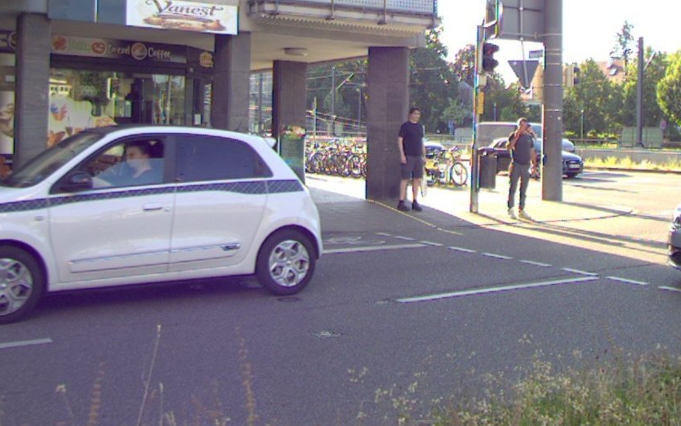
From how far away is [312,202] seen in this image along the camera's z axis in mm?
7771

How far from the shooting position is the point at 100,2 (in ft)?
42.9

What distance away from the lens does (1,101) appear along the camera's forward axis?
15283mm

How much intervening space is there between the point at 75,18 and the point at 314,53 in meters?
7.13

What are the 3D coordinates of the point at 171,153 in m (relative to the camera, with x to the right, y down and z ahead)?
(-1.56, -0.54, 7.48)

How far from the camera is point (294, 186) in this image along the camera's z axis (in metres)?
7.64

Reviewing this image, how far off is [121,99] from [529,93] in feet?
47.7

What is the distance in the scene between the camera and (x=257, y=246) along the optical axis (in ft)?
24.5

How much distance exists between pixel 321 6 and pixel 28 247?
360 inches

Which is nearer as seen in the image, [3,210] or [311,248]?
[3,210]

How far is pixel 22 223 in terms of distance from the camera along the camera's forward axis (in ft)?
21.1

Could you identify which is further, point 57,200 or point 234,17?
point 234,17

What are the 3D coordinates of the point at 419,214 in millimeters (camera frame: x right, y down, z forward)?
(1407, 3, 14371)

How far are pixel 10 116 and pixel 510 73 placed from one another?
35.7ft

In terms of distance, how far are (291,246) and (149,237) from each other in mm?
1401

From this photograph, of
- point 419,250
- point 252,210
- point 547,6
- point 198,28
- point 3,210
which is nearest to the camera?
point 3,210

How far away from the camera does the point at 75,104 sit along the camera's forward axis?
16.1m

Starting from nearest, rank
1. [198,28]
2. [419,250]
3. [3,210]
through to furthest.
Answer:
1. [3,210]
2. [419,250]
3. [198,28]

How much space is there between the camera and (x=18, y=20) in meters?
12.7

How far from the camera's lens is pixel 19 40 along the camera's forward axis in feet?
41.6

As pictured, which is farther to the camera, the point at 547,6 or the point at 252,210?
the point at 547,6

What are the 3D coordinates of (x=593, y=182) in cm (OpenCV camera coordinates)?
(752, -89, 2391)

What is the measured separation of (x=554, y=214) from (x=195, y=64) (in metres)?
8.44
